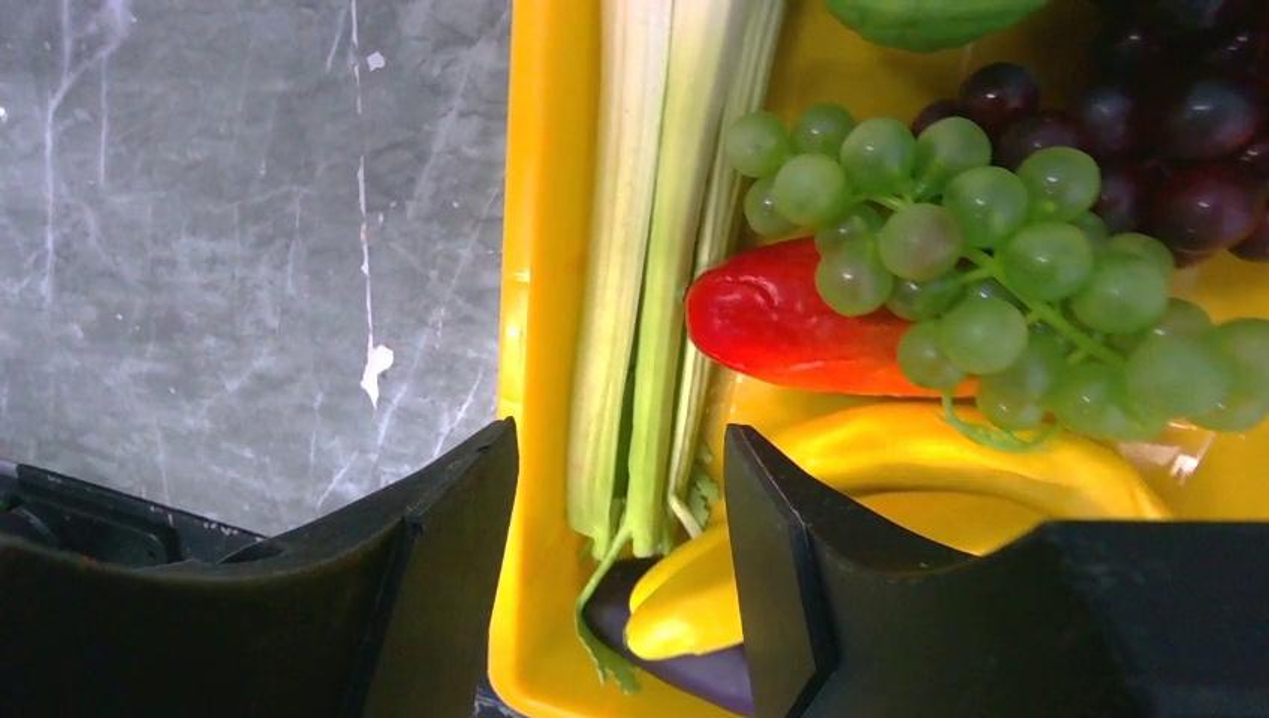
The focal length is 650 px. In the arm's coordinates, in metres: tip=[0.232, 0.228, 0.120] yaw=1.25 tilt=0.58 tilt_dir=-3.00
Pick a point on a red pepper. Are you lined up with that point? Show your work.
Red pepper: at (763, 328)
Spot straight below the gripper: (684, 350)
Offset right in the image ≈ 0.025 m
Offset up in the image ≈ 0.010 m
Image right, in the arm's axes = (cos(yaw), sin(yaw)) = (cos(1.25), sin(1.25)) = (0.315, 0.949)
Image up, in the arm's axes = (-sin(yaw), cos(yaw)) = (-0.949, 0.315)
Move = offset right * image right + offset up * image up = 0.025 * (0.315, 0.949) + 0.010 * (-0.949, 0.315) = (-0.002, 0.027) m
Target = tip + move = (0.232, 0.228) + (-0.002, 0.027) = (0.230, 0.255) m
Distance to move = sqrt((-0.002)^2 + 0.027^2) = 0.027 m
Lined up (within 0.02 m)? 0.027 >= 0.02, so no
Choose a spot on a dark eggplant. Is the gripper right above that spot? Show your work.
Dark eggplant: at (711, 676)
Spot straight below the gripper: (684, 350)
Offset right in the image ≈ 0.015 m
Offset up in the image ≈ -0.121 m
Image right, in the arm's axes = (cos(yaw), sin(yaw)) = (cos(1.25), sin(1.25)) = (0.315, 0.949)
Image up, in the arm's axes = (-sin(yaw), cos(yaw)) = (-0.949, 0.315)
Move = offset right * image right + offset up * image up = 0.015 * (0.315, 0.949) + (-0.121) * (-0.949, 0.315) = (0.120, -0.024) m
Target = tip + move = (0.232, 0.228) + (0.120, -0.024) = (0.352, 0.204) m
Distance to move = sqrt(0.120^2 + (-0.024)^2) = 0.122 m
Lined up (within 0.02 m)? 0.122 >= 0.02, so no
